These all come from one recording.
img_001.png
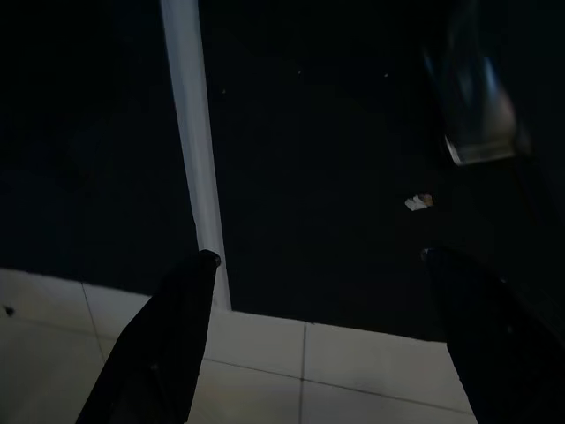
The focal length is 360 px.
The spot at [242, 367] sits 86.4 centimeters from the camera.
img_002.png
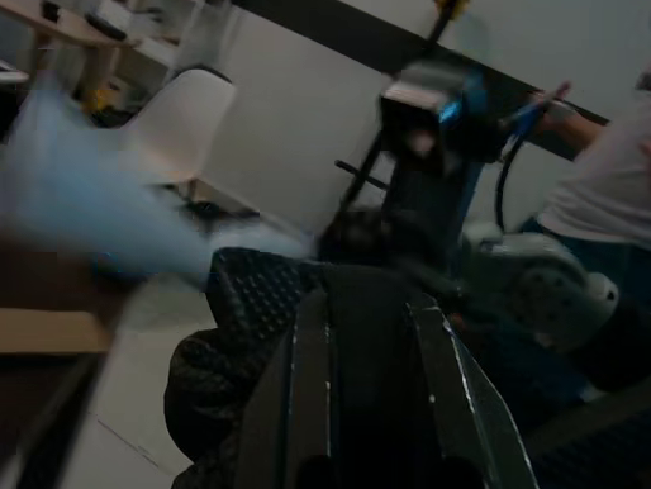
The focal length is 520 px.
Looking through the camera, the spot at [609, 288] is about 33.5 centimeters away.
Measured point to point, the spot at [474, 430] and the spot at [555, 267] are 28.4 centimeters apart.
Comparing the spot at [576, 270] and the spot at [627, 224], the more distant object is the spot at [627, 224].
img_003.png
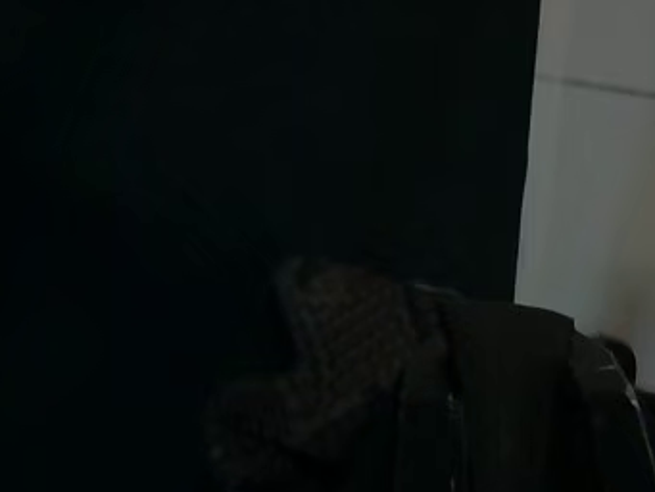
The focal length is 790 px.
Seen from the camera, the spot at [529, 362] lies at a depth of 9.9 centimeters.
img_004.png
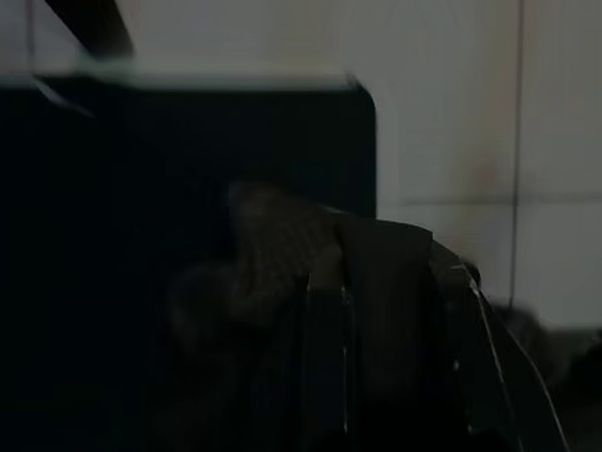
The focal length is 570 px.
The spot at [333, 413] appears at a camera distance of 7.2 centimeters.
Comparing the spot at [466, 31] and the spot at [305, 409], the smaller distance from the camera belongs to the spot at [305, 409].
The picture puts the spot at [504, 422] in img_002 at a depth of 7.3 centimeters.
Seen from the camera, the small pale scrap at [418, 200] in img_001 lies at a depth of 50.3 centimeters.
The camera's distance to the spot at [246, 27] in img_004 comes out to 56.1 centimeters.
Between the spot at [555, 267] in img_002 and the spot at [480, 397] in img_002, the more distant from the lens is the spot at [555, 267] in img_002.
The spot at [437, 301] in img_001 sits 10.0 centimeters from the camera.
